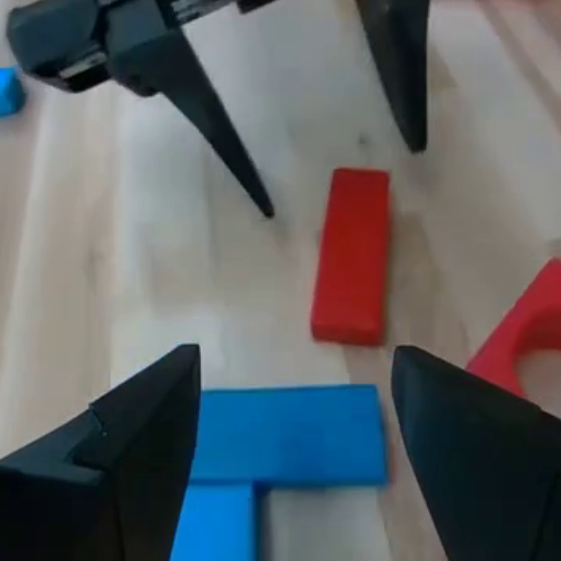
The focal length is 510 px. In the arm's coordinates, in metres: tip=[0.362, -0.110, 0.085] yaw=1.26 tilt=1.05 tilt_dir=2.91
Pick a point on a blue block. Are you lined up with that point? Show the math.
Blue block: at (282, 435)
Going straight down, the gripper lands at: (312, 465)
Gap right in the image ≈ -0.009 m
Gap up in the image ≈ 0.010 m
Image right, in the arm's axes = (cos(yaw), sin(yaw)) = (cos(1.26), sin(1.26)) = (0.306, 0.952)
Image up, in the arm's axes = (-sin(yaw), cos(yaw)) = (-0.952, 0.306)
Move = gap right * image right + gap up * image up = -0.009 * (0.306, 0.952) + 0.010 * (-0.952, 0.306) = (-0.012, -0.006) m
Target = tip + move = (0.362, -0.110) + (-0.012, -0.006) = (0.350, -0.116) m
Length of the move = sqrt((-0.012)^2 + (-0.006)^2) = 0.013 m
Lined up (within 0.02 m)? 0.013 < 0.02, so yes
